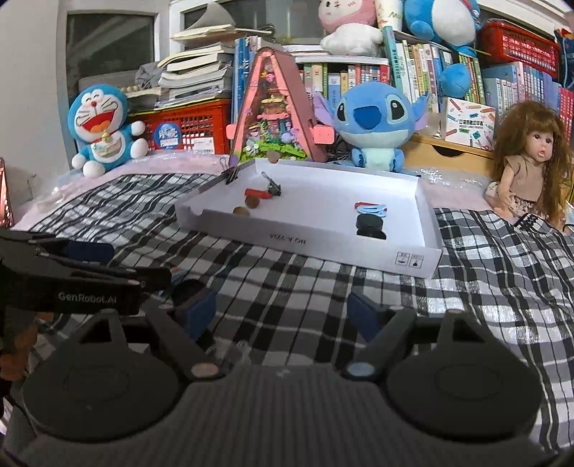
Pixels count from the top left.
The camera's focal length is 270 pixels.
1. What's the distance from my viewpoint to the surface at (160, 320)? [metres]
~0.076 m
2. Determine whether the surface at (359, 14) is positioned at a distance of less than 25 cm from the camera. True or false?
false
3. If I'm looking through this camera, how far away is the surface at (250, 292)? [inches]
~8.8 in
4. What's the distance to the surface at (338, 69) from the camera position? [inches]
~20.2 in
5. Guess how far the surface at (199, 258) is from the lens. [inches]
~10.5 in
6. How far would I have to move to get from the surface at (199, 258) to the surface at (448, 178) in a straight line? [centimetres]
~47.9 cm
